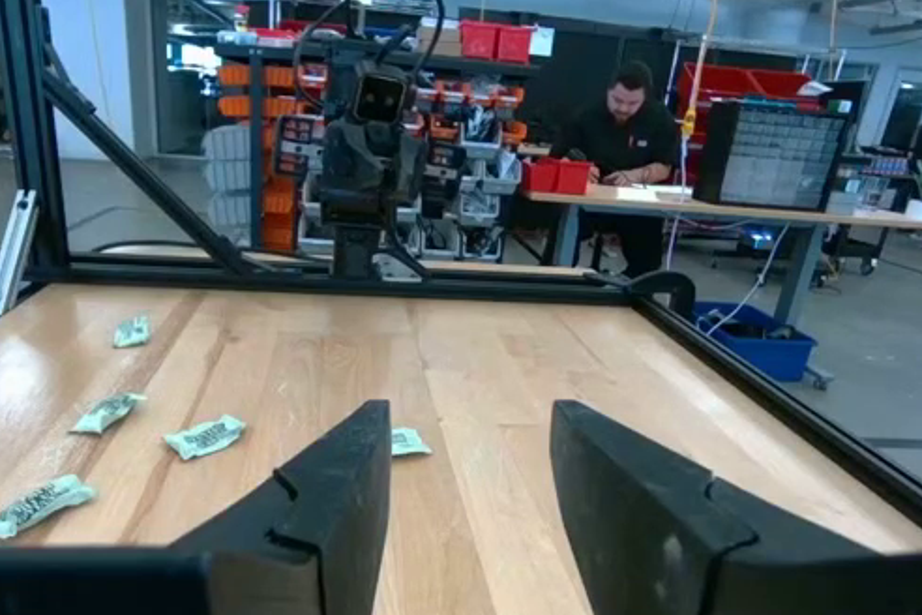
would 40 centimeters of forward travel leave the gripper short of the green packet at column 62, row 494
no

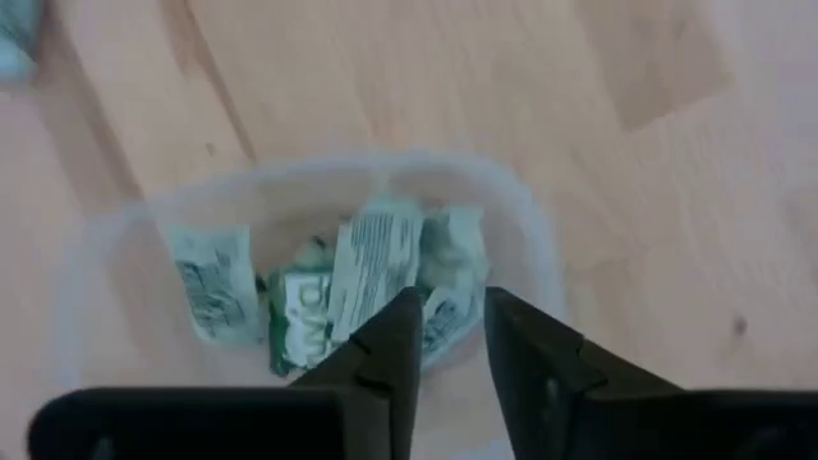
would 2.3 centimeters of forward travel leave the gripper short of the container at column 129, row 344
yes

